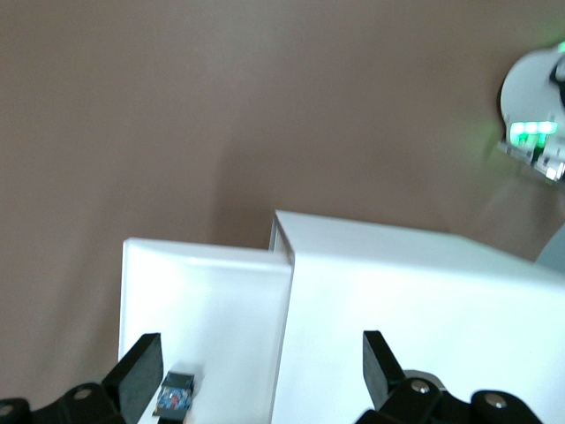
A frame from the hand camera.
Question: Depth estimate for the button @ (174, 396), please. (Unit: mm) Format: JSON
Answer: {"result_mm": 373}

Question: Assess if the open drawer @ (203, 336) is at a larger distance from the camera than the spot at pixel (270, 102). Format: JSON
Answer: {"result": false}

Question: Hey, which is nearer the camera, the spot at pixel (339, 272) or the spot at pixel (172, 66)? Format: JSON
Answer: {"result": "spot at pixel (339, 272)"}

